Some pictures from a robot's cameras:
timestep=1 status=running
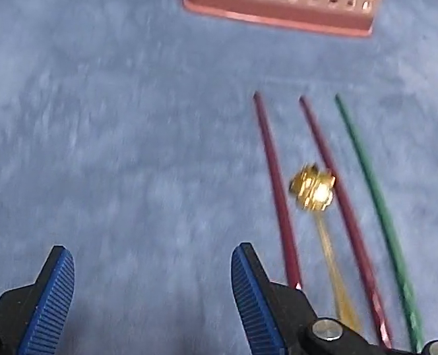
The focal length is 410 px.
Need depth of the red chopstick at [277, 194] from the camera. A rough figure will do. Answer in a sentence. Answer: It's roughly 240 mm from the lens.
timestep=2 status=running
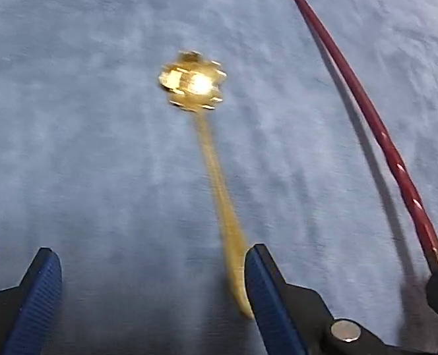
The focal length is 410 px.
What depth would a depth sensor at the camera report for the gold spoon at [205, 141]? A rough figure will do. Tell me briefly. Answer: Roughly 176 mm from the viewpoint.
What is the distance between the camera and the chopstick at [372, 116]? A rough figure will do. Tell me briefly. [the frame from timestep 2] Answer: Estimated at 199 mm.
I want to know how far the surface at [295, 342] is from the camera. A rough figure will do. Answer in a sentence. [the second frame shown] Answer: It's 80 mm away.
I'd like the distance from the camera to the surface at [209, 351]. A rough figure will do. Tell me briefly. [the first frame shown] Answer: Depth: 185 mm.
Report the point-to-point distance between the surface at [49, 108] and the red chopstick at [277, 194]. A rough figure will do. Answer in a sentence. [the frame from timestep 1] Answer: It comes to 158 mm.
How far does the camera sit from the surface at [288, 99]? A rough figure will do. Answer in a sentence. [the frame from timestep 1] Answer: It's 289 mm away.
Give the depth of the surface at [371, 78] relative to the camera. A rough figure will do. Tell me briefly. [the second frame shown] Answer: Looks like 219 mm.
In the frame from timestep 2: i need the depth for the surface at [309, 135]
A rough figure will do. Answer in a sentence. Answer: It's roughly 191 mm from the lens.
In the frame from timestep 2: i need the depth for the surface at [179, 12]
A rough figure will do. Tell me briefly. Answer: About 206 mm.
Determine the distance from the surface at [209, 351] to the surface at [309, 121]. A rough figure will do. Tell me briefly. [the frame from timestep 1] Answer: approx 169 mm
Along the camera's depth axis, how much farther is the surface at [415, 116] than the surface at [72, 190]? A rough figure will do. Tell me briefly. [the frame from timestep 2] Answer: Approximately 63 mm.
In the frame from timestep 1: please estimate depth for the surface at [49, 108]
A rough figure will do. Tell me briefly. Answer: 251 mm from the camera.
